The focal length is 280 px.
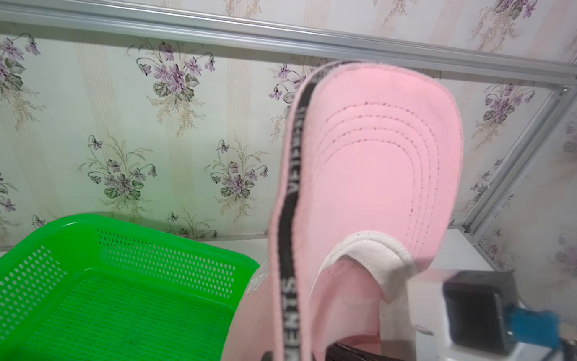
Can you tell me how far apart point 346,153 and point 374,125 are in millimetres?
17

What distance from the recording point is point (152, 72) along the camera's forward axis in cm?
45.2

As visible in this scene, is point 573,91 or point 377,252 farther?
point 573,91

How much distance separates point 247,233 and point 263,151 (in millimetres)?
196

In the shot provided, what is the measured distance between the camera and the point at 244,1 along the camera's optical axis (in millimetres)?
427

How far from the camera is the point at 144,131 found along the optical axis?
494 millimetres

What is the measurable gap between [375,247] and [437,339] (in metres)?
0.05

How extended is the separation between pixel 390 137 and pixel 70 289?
0.56 meters

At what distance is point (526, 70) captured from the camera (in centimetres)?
53.8

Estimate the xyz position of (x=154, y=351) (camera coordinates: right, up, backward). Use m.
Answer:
(-0.200, -0.241, -0.408)

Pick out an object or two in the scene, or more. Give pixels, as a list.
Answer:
- black lettered strap (292,304)

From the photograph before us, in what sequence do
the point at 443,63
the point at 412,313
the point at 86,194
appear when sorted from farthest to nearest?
the point at 86,194 → the point at 443,63 → the point at 412,313

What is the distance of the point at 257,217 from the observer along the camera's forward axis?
25.00 inches

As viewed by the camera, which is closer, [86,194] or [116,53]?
[116,53]

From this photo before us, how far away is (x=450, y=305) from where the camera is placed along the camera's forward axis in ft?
0.43

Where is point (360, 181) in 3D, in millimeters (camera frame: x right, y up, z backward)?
(34, -1, -133)

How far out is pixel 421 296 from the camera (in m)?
0.14

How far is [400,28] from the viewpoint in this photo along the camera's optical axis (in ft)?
1.61
